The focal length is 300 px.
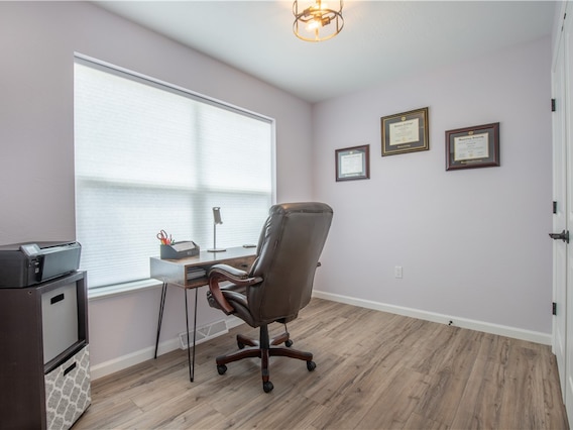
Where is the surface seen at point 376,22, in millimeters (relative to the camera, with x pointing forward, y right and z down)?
(2196, 653, -1399)

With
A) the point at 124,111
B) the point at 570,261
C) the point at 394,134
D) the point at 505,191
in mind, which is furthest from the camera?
the point at 394,134

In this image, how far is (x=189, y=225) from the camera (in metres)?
2.54

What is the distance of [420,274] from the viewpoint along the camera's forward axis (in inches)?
120

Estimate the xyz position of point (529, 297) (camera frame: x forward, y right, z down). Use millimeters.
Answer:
(2524, 1982, 675)

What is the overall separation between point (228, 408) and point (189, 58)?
257 cm

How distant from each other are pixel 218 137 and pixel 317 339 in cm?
201

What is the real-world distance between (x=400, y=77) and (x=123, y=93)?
261 centimetres

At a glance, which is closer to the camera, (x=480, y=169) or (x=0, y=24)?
(x=0, y=24)

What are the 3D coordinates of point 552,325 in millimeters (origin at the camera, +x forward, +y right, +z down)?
(2402, 2061, 860)

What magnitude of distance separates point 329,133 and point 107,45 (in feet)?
8.08

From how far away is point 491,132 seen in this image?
265 centimetres

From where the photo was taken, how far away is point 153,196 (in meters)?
2.30

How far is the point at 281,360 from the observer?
2.16 meters

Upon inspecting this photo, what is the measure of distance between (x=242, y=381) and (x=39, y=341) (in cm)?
114

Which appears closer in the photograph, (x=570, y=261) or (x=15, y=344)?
(x=15, y=344)

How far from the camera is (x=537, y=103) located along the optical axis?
8.09ft

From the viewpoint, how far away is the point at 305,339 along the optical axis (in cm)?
250

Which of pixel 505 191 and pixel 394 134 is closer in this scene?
pixel 505 191

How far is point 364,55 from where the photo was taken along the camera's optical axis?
2645 mm

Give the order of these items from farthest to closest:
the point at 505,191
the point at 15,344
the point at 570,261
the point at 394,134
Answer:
1. the point at 394,134
2. the point at 505,191
3. the point at 570,261
4. the point at 15,344

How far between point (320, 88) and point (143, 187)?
221 cm

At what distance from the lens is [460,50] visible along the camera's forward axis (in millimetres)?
2619
